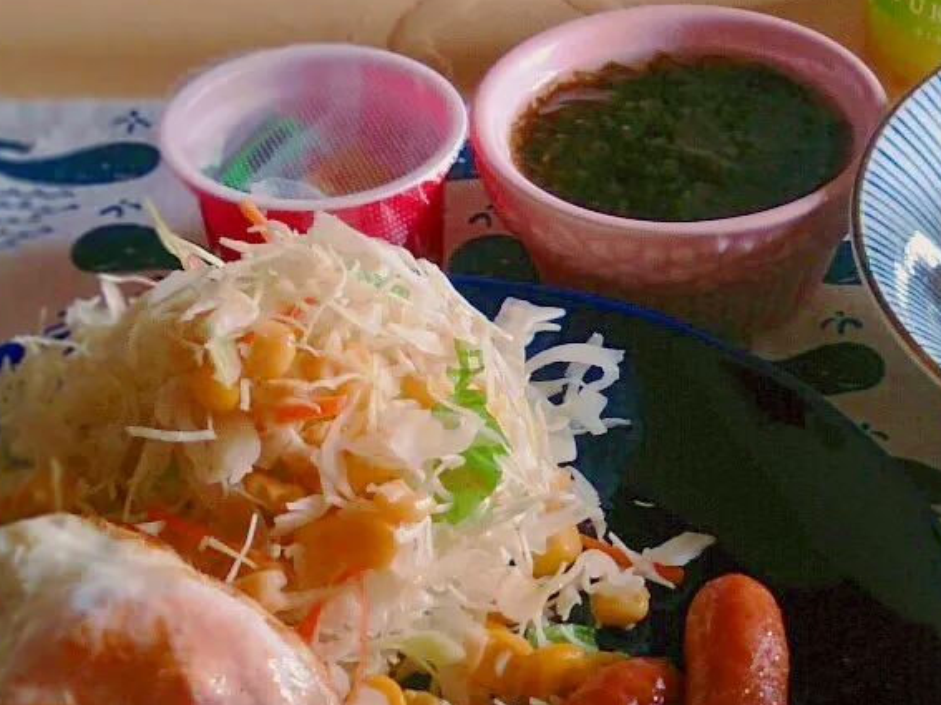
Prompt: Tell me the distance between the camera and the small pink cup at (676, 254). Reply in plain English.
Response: The camera is 17.9 inches from the small pink cup at (676, 254).

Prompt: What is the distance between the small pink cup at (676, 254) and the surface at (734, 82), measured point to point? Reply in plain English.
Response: 2.8 inches or so.

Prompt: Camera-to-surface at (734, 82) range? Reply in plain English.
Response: Roughly 20.0 inches.

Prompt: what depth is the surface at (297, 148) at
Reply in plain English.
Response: Somewhere near 19.4 inches.

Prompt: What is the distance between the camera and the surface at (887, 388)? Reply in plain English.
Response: The surface at (887, 388) sits about 18.5 inches away.

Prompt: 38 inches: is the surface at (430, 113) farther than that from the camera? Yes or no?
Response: no

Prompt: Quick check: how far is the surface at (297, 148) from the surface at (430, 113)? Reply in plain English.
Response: approx 1.2 inches

